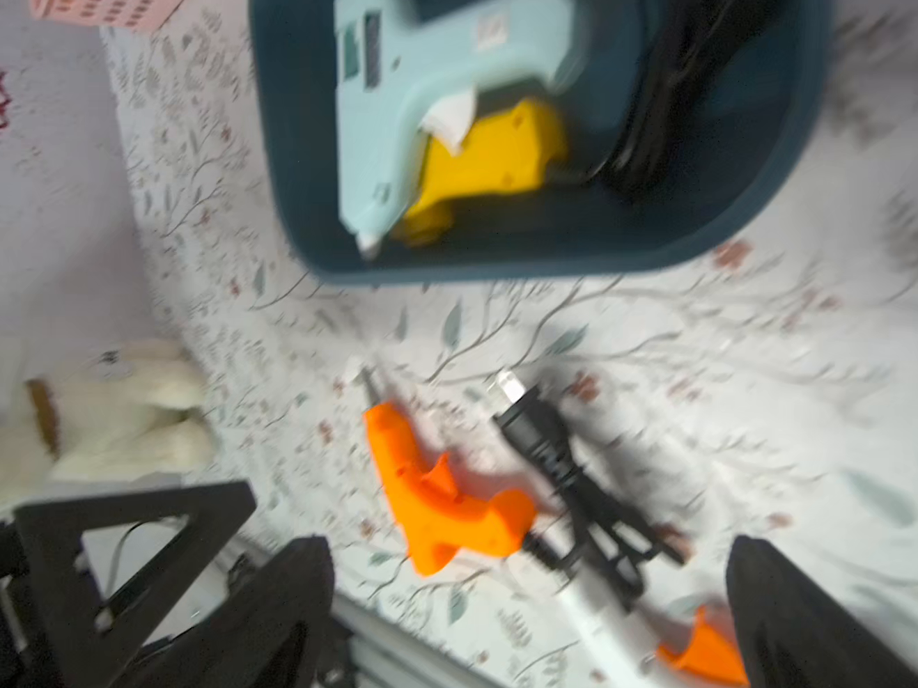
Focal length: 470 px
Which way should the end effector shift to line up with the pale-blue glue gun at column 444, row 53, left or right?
left

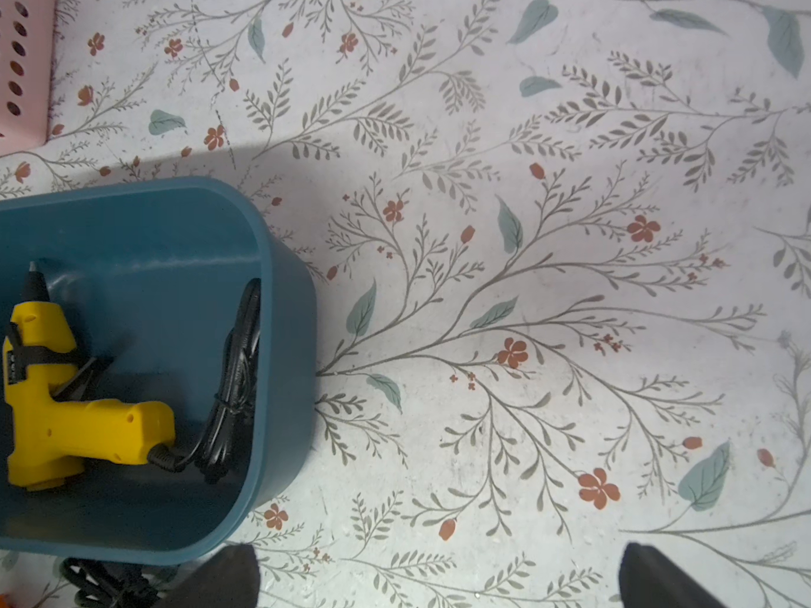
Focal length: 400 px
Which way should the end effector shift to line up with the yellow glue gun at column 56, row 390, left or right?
left

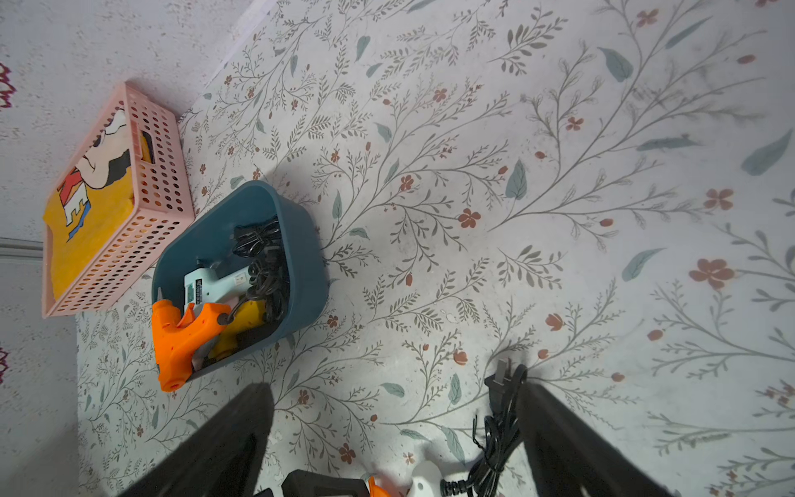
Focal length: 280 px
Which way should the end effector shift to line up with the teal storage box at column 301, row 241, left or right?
left

